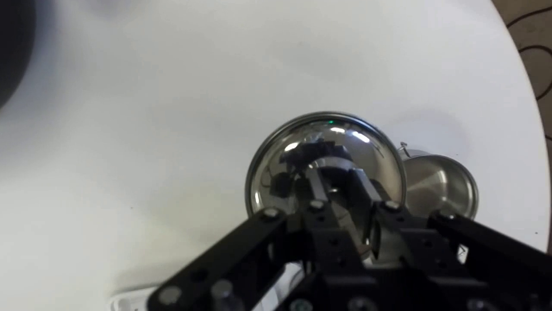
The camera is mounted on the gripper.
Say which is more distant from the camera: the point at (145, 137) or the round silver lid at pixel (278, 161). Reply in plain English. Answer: Between the round silver lid at pixel (278, 161) and the point at (145, 137), the one that lies farther from the camera is the point at (145, 137).
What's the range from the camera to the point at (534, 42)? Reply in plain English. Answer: The z-distance from the camera to the point at (534, 42) is 1053 mm.
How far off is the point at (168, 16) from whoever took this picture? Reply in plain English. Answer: From the lens, the point at (168, 16) is about 262 mm away.
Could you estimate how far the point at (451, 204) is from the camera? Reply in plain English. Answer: Seen from the camera, the point at (451, 204) lies at a depth of 289 mm.
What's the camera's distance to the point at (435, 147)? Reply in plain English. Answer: As far as I can tell, the point at (435, 147) is 303 mm from the camera.
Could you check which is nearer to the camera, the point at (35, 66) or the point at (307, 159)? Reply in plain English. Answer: Measured from the camera, the closer of the point at (35, 66) and the point at (307, 159) is the point at (307, 159).
